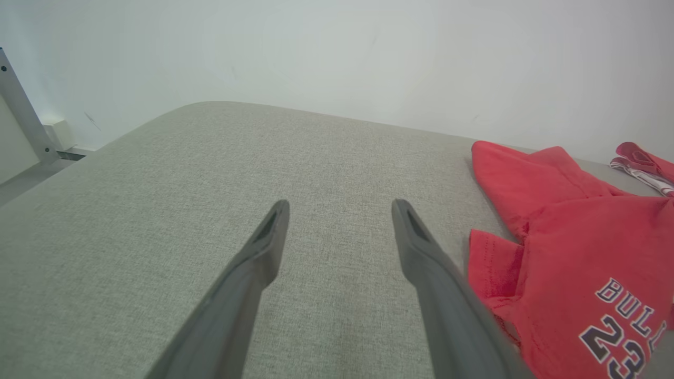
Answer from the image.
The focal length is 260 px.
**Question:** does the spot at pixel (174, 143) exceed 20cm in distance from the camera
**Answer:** Yes.

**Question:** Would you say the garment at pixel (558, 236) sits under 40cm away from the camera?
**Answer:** Yes.

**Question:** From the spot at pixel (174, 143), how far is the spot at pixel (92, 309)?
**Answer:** About 22.2cm.

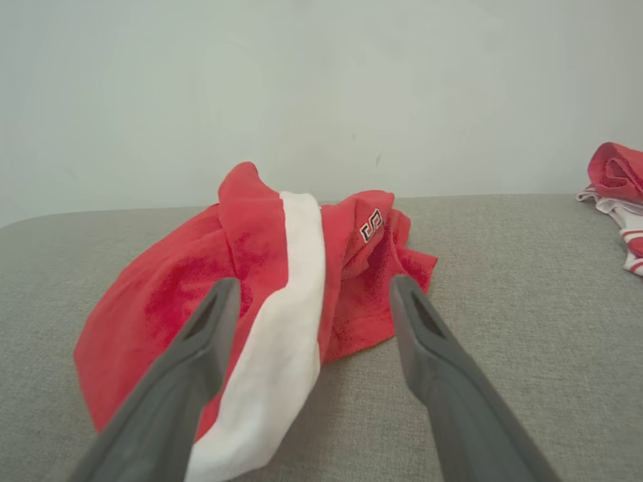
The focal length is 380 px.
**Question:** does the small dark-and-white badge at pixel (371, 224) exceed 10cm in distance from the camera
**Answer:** Yes.

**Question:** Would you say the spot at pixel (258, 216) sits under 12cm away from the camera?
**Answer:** No.

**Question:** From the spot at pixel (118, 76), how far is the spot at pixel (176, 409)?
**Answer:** About 67.6cm.

